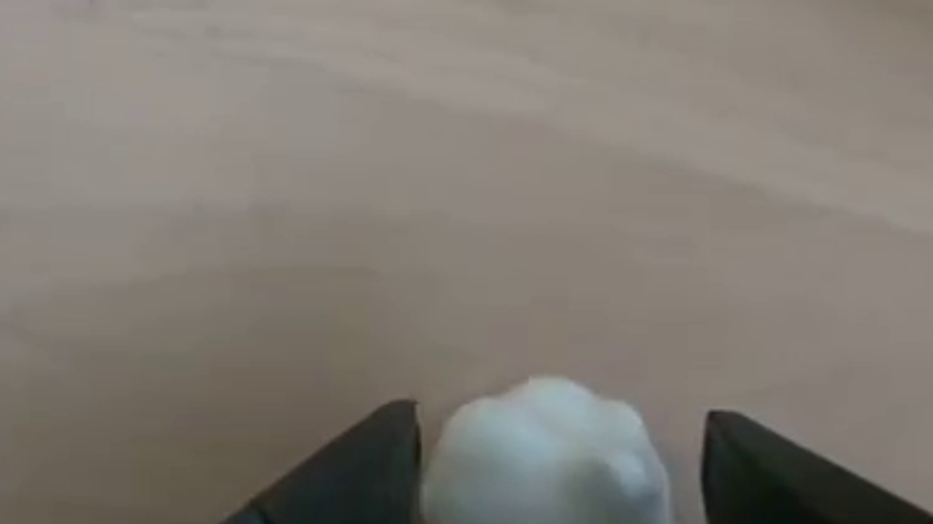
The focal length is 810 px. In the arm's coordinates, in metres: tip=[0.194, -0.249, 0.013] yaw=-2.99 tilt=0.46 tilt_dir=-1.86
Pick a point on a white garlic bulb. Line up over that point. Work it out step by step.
White garlic bulb: pixel (550, 500)
Going straight down, the gripper lands at: (545, 430)
Error right in the picture ≈ -0.001 m
Error up in the picture ≈ -0.010 m
Picture right, in the arm's axes = (cos(yaw), sin(yaw)) = (cos(-2.99), sin(-2.99)) = (-0.989, -0.151)
Picture up, in the arm's axes = (-sin(yaw), cos(yaw)) = (0.151, -0.989)
Move = error right × picture right + error up × picture up = -0.001 × (-0.989, -0.151) + (-0.010) × (0.151, -0.989) = (-0.001, 0.010) m
Target = tip + move = (0.194, -0.249) + (-0.001, 0.010) = (0.193, -0.239) m
Distance to move = √((-0.001)² + 0.010²) = 0.010 m
Lined up already (within 0.02 m)? 0.010 < 0.02, so yes
